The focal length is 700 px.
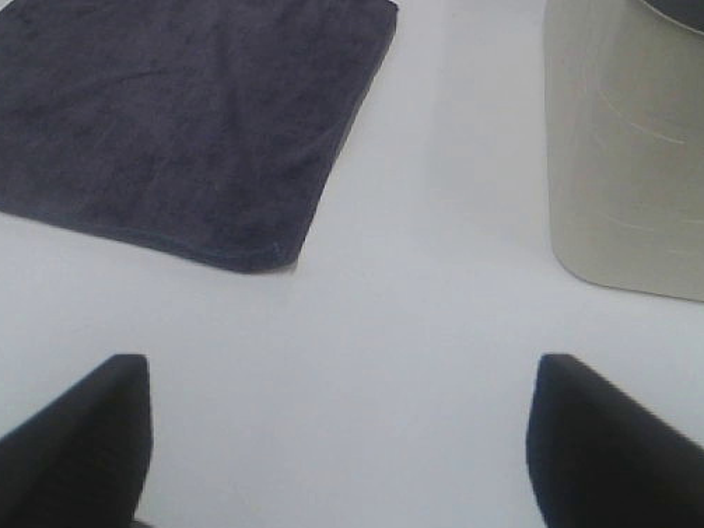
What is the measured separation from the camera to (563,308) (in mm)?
435

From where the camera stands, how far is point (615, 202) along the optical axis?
384mm

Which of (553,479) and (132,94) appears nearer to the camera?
(553,479)

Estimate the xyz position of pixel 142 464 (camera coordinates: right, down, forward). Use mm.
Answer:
(-34, 32, 116)

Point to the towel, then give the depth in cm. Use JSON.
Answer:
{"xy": [143, 100], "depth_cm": 53.3}

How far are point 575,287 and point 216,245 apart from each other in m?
0.23

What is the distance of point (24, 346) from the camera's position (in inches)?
15.90

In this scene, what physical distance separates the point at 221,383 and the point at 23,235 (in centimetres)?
17.3

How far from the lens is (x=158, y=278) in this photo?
436mm

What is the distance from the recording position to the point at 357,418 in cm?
38.6

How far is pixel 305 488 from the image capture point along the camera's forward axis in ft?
1.19

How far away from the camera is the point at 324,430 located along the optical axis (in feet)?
1.25

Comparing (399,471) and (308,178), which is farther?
(308,178)

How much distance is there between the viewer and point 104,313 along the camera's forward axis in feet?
1.37

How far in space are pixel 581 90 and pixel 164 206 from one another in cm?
27.5

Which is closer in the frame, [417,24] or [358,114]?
[358,114]

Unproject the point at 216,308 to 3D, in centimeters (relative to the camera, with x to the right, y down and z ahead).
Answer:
(-8.2, 2.7, 42.4)

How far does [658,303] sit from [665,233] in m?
0.07
